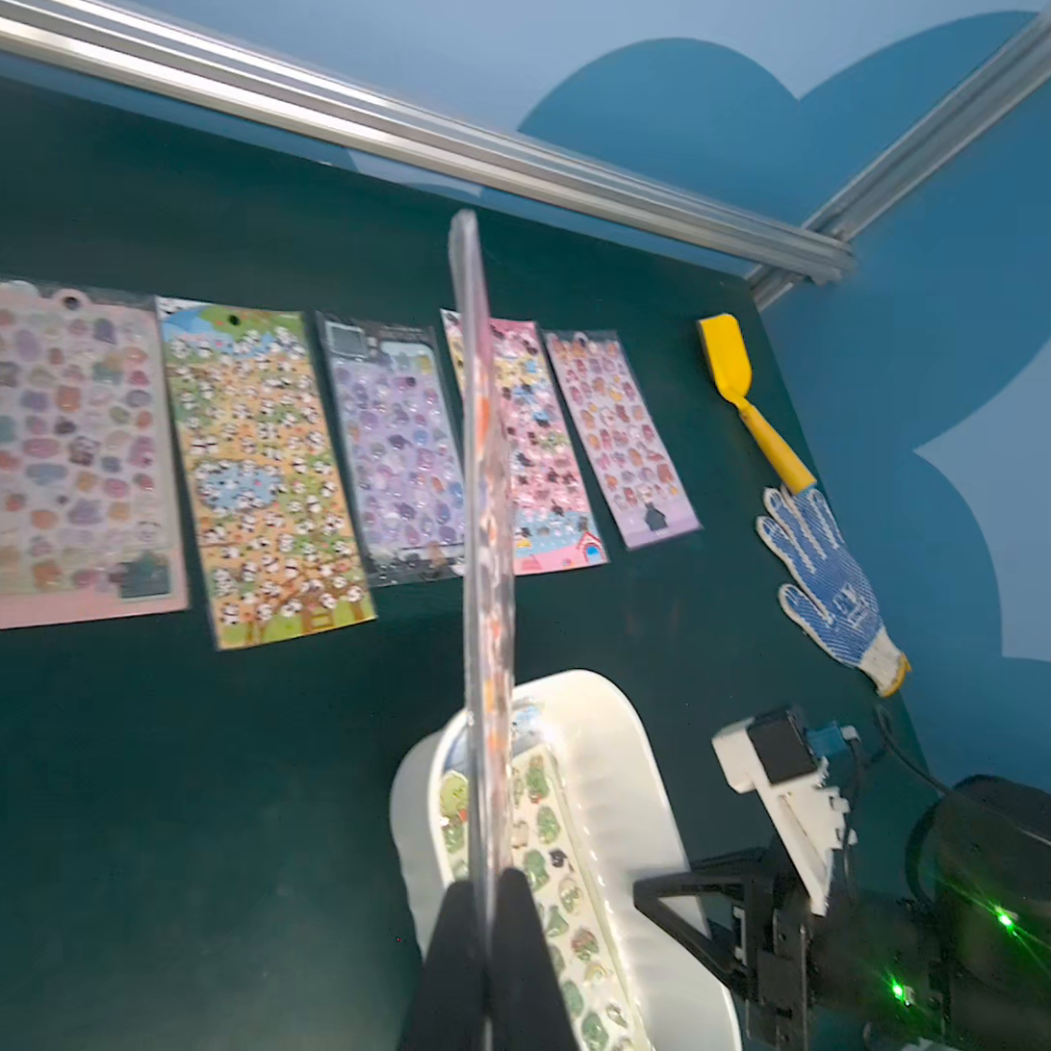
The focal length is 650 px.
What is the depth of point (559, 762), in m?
0.415
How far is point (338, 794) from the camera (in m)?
0.368
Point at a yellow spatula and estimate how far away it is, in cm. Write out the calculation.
Position in the image: (721, 335)
Edges: (708, 318), (795, 492)
Apparent span = √((795 - 708)² + (492 - 318)²) = 195 px
Real span ≈ 19.2 cm
Depth = focal length · real span / apparent span = 650 · 19.2 / 195 = 64.0 cm
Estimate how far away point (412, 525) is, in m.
0.448
